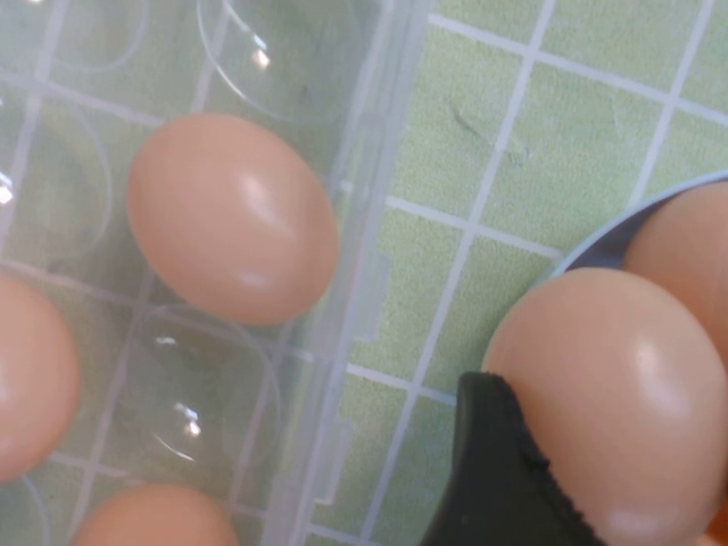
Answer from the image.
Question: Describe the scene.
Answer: A clear plastic tray holding some brown eggs sits on the left, with some of its slots empty. On the right, more brown eggs rest in a bowl, and a dark gripper finger reaches in beside one of them. Everything is on a light green surface with a white grid pattern.

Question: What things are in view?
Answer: Eggs, a clear plastic egg tray, a bowl, a dark gripper finger and a green cloth or mat.

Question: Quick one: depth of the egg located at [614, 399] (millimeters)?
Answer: 111

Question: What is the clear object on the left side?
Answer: A transparent plastic egg tray.

